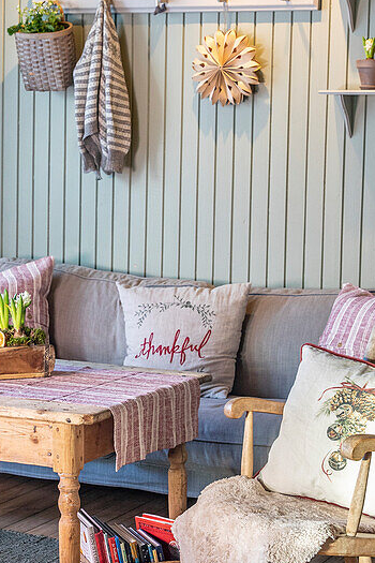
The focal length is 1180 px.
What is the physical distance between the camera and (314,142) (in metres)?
4.78

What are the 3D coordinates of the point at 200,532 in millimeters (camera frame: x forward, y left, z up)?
(2929, -32, -616)

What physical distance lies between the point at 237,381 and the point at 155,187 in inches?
38.6

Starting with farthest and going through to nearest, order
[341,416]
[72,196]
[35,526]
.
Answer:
[72,196] > [35,526] > [341,416]

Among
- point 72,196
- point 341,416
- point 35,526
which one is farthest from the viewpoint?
point 72,196

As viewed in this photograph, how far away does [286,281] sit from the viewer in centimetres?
488

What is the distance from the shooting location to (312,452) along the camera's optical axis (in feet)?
9.98

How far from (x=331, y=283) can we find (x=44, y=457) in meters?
2.02

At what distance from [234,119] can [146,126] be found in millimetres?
413

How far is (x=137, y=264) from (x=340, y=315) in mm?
1192

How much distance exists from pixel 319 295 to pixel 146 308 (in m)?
0.69

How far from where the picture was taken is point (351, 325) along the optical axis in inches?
165

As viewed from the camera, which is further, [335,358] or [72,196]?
[72,196]

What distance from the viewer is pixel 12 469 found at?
472 centimetres

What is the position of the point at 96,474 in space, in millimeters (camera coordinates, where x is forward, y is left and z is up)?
(4523, 346, -736)

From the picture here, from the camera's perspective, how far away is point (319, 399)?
3.07 metres

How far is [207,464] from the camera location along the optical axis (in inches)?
169

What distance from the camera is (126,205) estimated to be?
17.0 ft

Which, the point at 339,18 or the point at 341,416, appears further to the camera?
the point at 339,18

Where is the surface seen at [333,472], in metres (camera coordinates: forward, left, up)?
(3.00, -0.37, -0.48)

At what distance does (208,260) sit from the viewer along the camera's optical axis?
198 inches

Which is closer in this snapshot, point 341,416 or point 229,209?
point 341,416

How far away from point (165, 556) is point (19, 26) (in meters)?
2.65
